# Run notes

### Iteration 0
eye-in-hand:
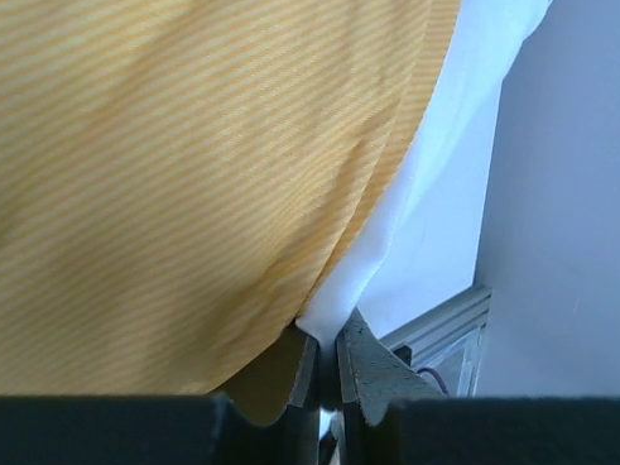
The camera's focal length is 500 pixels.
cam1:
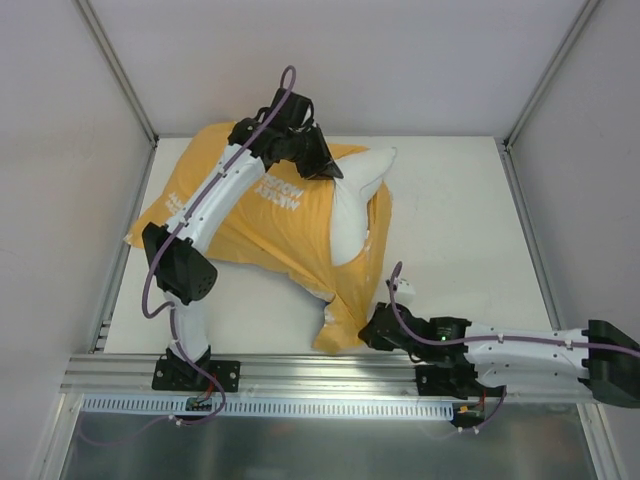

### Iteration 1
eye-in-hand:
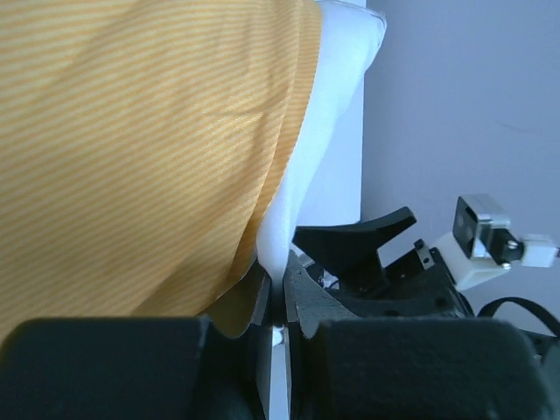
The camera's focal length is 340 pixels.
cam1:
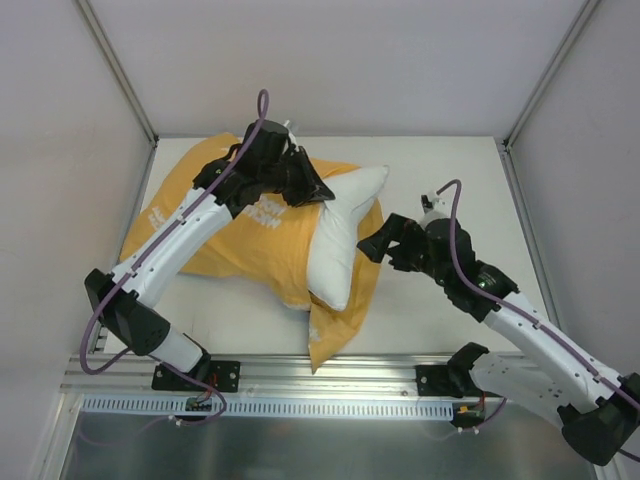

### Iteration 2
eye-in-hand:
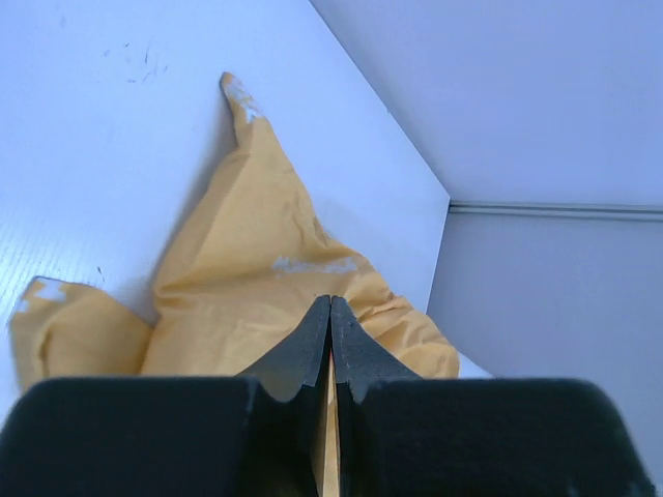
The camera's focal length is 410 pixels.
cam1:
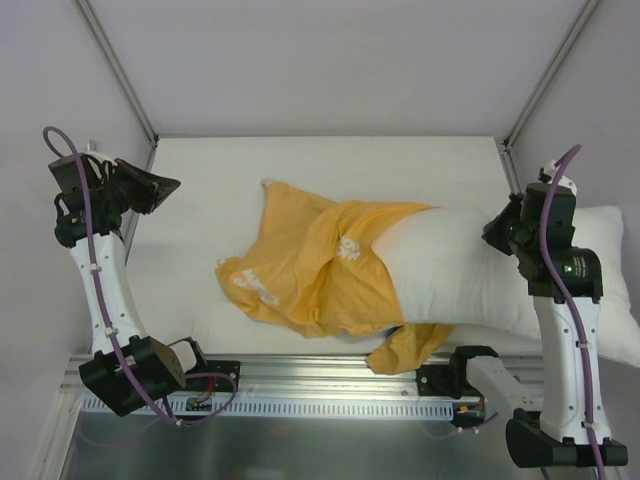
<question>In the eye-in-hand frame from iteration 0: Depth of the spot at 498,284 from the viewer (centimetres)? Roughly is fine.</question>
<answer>81</answer>
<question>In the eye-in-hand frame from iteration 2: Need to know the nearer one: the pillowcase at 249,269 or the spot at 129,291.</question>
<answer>spot at 129,291</answer>
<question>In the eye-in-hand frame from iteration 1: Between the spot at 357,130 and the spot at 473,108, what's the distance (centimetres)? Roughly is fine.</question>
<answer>21</answer>
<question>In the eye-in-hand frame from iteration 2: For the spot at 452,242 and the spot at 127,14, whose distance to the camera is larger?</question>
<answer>spot at 452,242</answer>
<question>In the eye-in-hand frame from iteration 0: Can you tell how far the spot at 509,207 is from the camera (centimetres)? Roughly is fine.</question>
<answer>76</answer>
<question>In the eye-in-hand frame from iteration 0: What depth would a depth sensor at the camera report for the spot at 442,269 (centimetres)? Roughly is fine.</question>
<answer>71</answer>
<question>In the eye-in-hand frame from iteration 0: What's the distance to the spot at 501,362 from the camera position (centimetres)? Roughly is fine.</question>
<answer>85</answer>
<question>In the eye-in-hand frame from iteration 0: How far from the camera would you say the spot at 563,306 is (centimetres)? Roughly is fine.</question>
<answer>73</answer>
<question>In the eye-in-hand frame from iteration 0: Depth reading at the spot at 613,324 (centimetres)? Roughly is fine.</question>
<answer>68</answer>
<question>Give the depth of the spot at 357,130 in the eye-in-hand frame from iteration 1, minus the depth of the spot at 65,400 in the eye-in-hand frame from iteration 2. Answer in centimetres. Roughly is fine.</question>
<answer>68</answer>
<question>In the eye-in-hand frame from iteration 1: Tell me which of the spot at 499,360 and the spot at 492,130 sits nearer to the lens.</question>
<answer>spot at 499,360</answer>
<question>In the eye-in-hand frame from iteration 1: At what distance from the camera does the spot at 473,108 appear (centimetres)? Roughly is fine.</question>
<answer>60</answer>
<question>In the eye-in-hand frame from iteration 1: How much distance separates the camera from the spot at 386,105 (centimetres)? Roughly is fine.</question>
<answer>71</answer>
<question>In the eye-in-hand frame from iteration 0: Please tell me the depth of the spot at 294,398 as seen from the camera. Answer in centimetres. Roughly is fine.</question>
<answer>7</answer>
